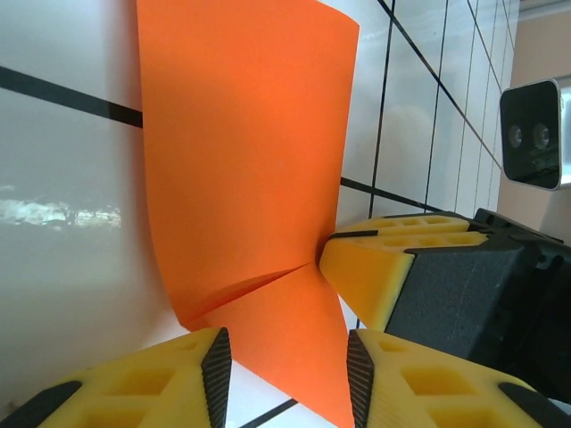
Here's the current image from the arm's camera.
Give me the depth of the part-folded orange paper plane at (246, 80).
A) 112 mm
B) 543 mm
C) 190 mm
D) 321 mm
A
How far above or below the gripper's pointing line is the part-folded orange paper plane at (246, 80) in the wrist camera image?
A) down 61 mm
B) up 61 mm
B
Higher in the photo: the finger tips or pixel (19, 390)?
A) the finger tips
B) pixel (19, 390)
A
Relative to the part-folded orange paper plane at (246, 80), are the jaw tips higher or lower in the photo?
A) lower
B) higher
A
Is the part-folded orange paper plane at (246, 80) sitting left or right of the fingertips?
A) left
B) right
A
